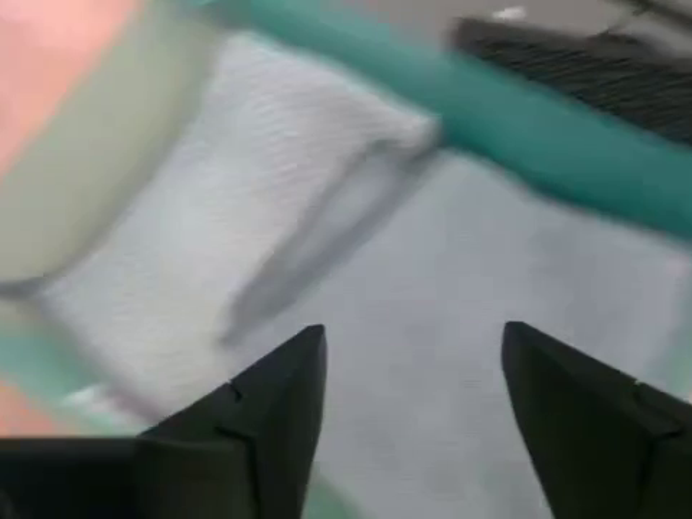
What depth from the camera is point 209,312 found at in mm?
193

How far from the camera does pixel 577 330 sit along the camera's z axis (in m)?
0.173

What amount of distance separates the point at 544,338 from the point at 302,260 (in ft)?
0.405

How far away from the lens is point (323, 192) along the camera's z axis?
0.213 m

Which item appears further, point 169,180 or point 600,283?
point 169,180

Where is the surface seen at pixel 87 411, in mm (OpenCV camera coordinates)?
(-119, 70, 220)

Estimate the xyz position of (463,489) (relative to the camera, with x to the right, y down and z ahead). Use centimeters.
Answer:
(4.3, 8.4, 16.8)

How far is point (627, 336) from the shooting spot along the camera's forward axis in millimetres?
165

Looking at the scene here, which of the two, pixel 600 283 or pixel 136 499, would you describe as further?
pixel 600 283

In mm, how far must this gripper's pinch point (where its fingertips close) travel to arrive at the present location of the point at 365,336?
83

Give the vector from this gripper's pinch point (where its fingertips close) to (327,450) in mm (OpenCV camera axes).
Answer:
(-23, 56, 75)

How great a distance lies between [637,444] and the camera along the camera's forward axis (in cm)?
5.9

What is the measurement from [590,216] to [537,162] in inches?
1.29

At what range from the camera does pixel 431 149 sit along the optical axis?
0.218 metres

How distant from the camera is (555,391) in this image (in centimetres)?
7.9

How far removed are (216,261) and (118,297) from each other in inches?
1.78

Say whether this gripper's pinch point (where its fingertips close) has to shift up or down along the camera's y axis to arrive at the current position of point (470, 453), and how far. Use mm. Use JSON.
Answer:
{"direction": "down", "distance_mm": 53}

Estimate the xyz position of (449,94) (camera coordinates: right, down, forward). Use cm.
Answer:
(4.4, -7.0, 19.6)

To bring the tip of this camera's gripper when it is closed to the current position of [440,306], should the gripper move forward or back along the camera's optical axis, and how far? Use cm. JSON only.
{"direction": "forward", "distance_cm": 8.4}

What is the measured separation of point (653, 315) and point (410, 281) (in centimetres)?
9.2

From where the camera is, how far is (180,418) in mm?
65

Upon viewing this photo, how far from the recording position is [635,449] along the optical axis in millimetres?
59

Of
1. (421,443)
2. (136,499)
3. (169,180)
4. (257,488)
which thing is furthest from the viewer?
(169,180)

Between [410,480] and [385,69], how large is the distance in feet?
0.554

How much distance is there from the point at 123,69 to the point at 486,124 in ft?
0.693

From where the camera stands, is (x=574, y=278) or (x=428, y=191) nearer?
(x=574, y=278)

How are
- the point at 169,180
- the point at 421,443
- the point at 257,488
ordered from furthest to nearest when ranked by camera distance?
1. the point at 169,180
2. the point at 421,443
3. the point at 257,488
